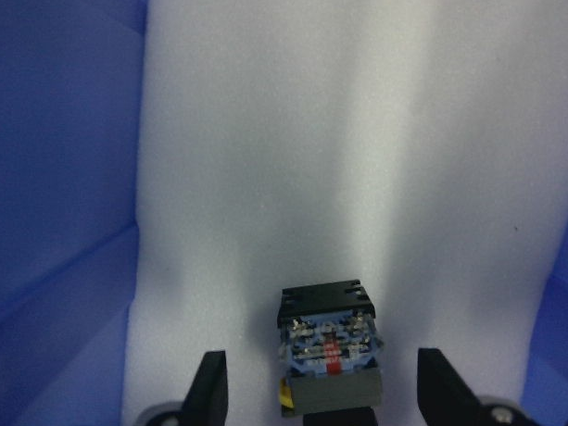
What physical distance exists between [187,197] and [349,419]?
4.15 inches

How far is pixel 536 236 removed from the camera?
0.572 feet

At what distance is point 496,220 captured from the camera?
174 mm

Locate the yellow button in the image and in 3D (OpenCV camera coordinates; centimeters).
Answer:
(285, 394), at (0.1, 6.9, 16.2)

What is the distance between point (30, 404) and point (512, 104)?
0.19 m

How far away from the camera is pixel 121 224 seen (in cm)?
16.3

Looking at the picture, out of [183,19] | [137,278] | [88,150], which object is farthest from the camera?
[137,278]

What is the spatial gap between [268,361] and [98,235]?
90mm

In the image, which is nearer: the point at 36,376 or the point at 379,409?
the point at 36,376

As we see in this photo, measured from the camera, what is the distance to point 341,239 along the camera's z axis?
177 mm

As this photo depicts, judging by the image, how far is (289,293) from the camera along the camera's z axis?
17.6 centimetres

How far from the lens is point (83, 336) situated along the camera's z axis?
14.2 centimetres

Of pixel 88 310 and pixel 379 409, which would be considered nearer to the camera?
pixel 88 310

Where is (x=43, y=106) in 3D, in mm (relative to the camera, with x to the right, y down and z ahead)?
(-60, -26, 107)

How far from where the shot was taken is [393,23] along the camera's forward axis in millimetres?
159

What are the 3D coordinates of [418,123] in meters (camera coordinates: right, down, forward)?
(0.052, -0.035, 0.167)

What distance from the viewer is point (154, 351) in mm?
187

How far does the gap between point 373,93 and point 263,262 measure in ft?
0.26
